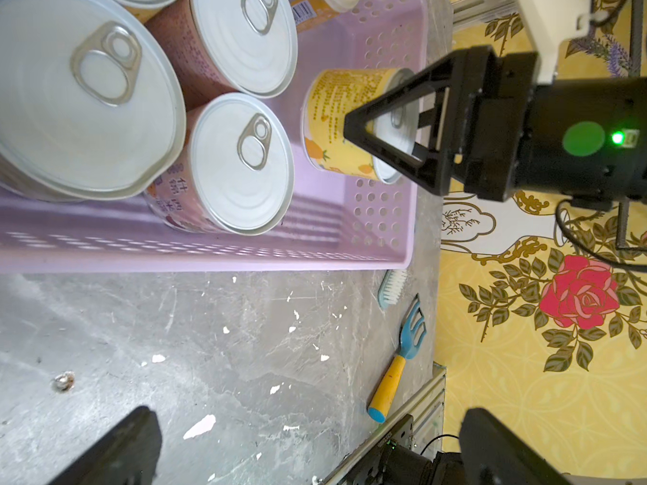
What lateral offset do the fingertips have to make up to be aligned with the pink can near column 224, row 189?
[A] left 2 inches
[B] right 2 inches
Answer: [A]
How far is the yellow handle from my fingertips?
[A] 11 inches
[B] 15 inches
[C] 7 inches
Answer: [B]
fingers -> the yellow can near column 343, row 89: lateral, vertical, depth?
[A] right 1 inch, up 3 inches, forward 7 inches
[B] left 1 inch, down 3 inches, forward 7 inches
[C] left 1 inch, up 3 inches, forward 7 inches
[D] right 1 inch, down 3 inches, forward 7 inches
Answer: [A]
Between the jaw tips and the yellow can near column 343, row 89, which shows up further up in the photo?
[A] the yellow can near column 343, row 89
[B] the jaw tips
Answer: [A]
